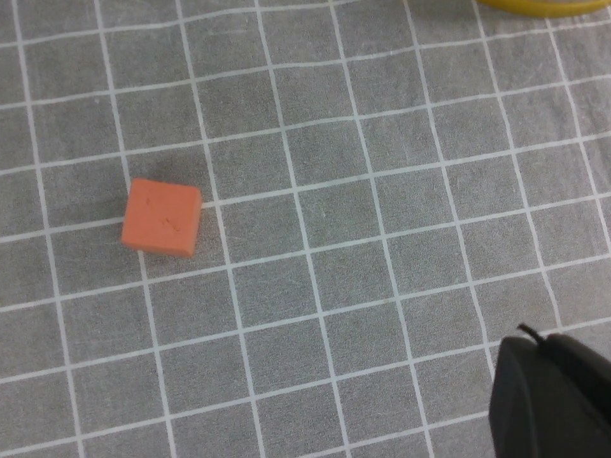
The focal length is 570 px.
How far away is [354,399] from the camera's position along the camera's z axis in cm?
34.3

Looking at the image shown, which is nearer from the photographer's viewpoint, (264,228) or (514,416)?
(514,416)

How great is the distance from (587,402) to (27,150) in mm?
337

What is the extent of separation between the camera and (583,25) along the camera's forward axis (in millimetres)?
410

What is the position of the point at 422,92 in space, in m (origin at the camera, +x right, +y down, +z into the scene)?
(0.078, -0.091, 0.382)

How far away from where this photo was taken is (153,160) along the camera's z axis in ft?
1.158

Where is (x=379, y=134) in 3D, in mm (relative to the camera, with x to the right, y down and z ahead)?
(48, -61, 374)

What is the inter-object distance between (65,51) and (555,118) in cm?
32.1

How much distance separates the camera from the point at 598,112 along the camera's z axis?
1.309 feet

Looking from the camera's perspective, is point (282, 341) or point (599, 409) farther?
point (282, 341)

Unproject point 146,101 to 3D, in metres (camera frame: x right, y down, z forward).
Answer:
(-0.098, -0.079, 0.358)

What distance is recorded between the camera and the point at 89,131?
1.151ft

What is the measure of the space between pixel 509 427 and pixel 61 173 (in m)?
0.310

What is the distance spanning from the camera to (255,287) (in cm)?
34.8

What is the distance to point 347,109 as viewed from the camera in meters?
0.374

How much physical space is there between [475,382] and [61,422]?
24.3cm

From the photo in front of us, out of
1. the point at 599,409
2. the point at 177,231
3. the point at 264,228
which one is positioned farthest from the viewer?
the point at 264,228

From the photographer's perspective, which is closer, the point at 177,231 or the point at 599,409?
the point at 599,409

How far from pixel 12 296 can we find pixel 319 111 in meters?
0.214

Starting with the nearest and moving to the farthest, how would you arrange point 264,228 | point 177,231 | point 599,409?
point 599,409, point 177,231, point 264,228

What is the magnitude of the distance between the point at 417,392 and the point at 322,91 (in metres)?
0.198

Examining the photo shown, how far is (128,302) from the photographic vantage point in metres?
0.338

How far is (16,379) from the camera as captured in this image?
324mm
